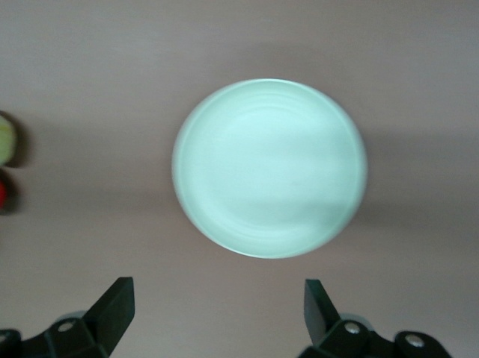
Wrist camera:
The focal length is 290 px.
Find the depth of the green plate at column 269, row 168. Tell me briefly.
Close to 367 mm.
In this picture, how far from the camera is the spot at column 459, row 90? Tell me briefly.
Roughly 321 mm from the viewpoint.
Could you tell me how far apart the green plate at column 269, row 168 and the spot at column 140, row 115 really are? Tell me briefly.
About 180 mm.
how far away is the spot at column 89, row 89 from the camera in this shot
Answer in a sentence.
It's roughly 372 mm from the lens.
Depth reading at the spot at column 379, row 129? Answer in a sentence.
I'd estimate 344 mm.
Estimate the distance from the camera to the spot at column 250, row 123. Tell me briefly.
Roughly 353 mm.
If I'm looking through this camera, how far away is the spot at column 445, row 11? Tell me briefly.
302 mm.
